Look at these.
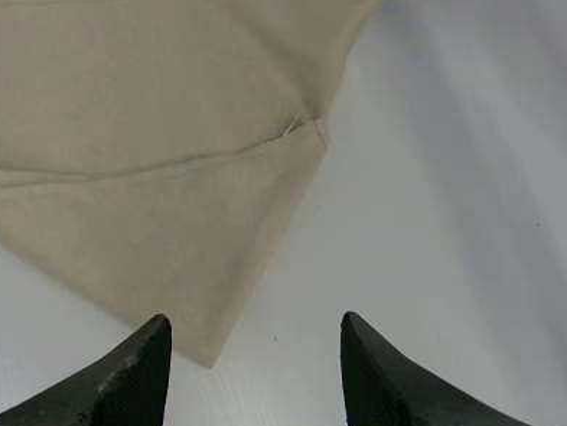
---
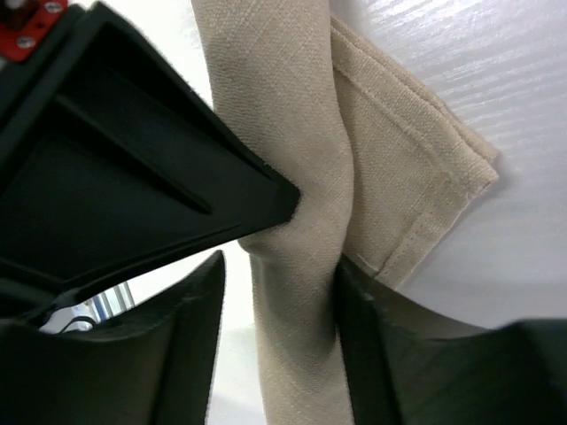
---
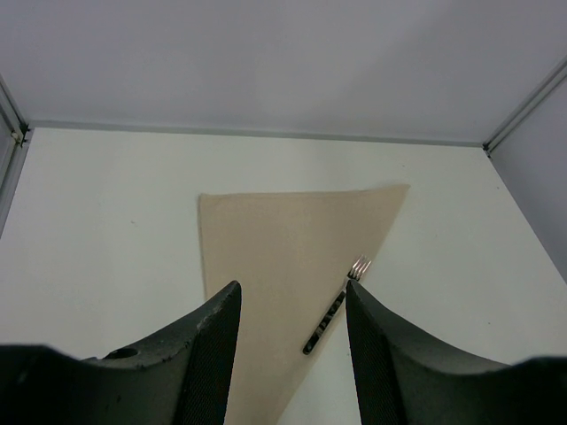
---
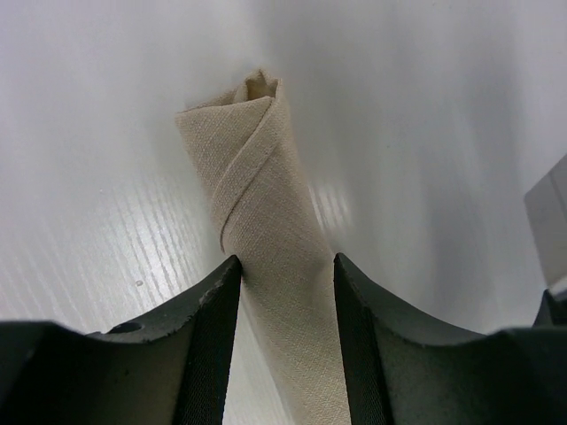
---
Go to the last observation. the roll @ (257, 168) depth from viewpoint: 5.7 in
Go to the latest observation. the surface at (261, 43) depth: 6.1 in
